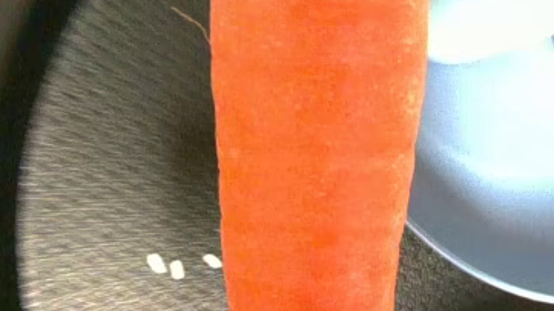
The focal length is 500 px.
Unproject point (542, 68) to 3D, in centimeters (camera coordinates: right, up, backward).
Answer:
(10.9, 3.6, -20.1)

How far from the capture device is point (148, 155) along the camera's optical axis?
17.2 cm

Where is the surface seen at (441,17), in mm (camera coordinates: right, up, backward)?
(49, 41, -150)

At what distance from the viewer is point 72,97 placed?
0.554ft

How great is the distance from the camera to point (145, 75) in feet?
0.57

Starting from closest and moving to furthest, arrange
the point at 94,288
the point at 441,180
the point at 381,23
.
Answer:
1. the point at 381,23
2. the point at 94,288
3. the point at 441,180

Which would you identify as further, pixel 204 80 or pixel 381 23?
pixel 204 80

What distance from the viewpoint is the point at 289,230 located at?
0.07 m

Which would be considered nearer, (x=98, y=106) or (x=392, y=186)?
(x=392, y=186)

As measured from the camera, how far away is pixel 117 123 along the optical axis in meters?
0.17

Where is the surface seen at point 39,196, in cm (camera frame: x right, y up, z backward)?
(-7.6, -1.4, -16.4)

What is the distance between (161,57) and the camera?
0.575 feet

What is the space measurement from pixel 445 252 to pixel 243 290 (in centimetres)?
8.1

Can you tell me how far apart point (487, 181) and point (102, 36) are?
0.493 feet

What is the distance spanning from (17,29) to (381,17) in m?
0.13

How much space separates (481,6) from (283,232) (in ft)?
0.31

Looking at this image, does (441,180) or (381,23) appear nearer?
(381,23)

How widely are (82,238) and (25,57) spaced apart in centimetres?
5.8

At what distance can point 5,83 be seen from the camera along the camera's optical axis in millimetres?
157

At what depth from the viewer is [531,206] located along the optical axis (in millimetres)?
191

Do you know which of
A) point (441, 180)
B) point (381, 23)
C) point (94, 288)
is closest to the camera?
point (381, 23)

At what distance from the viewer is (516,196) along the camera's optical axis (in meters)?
0.19
